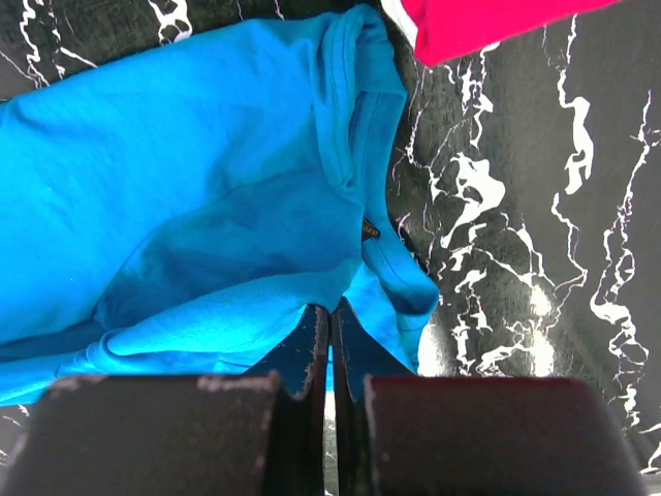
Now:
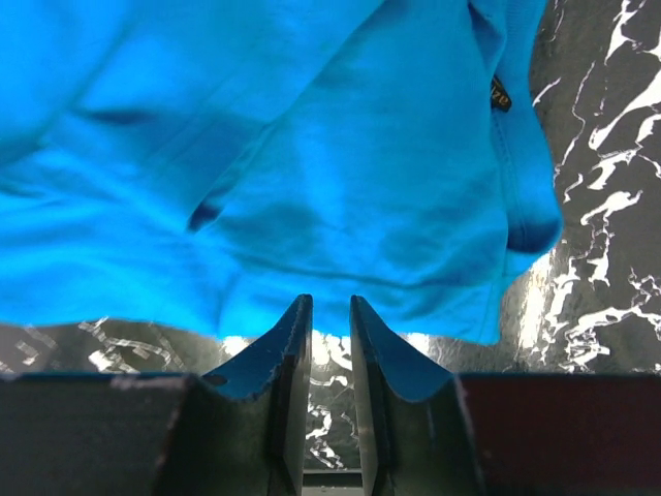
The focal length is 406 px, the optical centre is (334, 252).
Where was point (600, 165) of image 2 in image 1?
[453, 256]
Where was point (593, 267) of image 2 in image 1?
[476, 319]
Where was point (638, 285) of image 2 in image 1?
[512, 328]
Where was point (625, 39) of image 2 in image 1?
[439, 191]
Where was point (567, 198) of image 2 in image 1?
[440, 277]
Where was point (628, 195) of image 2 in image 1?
[479, 272]
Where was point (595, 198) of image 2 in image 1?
[458, 276]
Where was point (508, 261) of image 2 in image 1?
[406, 323]
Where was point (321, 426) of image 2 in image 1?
hidden
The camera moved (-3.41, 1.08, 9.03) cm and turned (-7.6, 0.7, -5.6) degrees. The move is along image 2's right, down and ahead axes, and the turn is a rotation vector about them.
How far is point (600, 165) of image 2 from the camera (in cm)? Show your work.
In image 1: (453, 256)
Lens distortion: small
Corrected for the turn = (453, 256) rotated by (7.6, -0.7, 5.6) degrees = (450, 213)
Disparity in x = 450 - 600 = -150 px
Pixels from centre = 450 - 334 = 116 px
Depth = (focal length * move right - pixels from centre * move ahead) / disparity = (406 * (-3.41) - 116 * 9.03) / (-150) = (-1384.46 - 1047.48) / (-150) = -2431.94 / (-150) = 16.2 cm
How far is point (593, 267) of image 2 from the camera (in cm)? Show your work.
In image 1: (476, 319)
Lens distortion: small
Corrected for the turn = (476, 319) rotated by (7.6, -0.7, 5.6) degrees = (464, 277)
Disparity in x = 464 - 593 = -129 px
Pixels from centre = 464 - 334 = 130 px
Depth = (focal length * move right - pixels from centre * move ahead) / disparity = (406 * (-3.41) - 130 * 9.03) / (-129) = (-1384.46 - 1173.9) / (-129) = -2558.36 / (-129) = 19.8 cm
